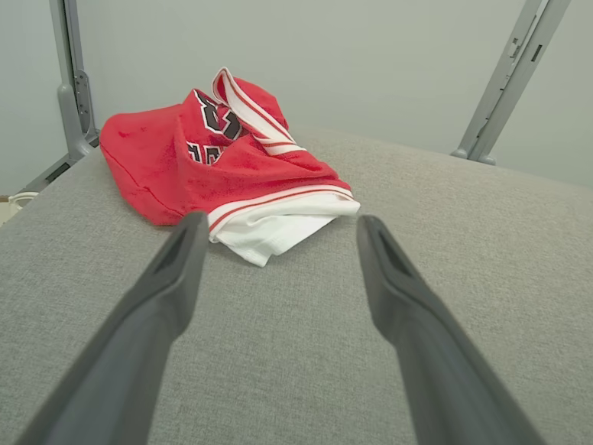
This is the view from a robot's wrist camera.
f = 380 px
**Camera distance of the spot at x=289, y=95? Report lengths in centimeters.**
89 cm

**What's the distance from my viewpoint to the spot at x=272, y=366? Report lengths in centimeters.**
25 cm

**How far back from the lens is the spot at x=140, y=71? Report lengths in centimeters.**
89 cm

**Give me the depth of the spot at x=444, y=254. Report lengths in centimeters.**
36 cm

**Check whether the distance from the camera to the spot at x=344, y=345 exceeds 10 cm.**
Yes

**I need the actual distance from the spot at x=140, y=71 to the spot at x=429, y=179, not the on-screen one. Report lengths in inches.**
30 in

